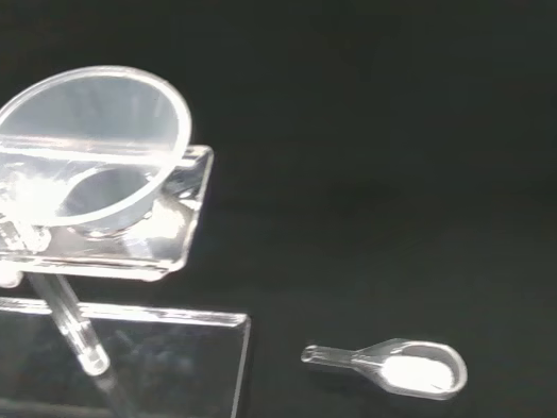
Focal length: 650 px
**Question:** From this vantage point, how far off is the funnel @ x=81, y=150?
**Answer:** Approximately 317 millimeters.

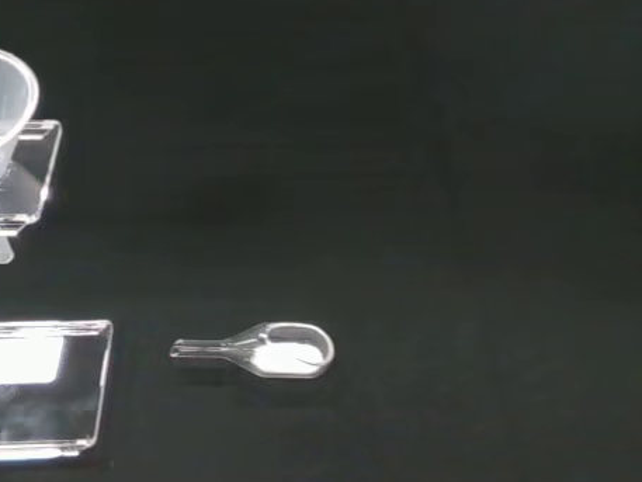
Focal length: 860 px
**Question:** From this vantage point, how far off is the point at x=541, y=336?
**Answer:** Approximately 596 millimeters.

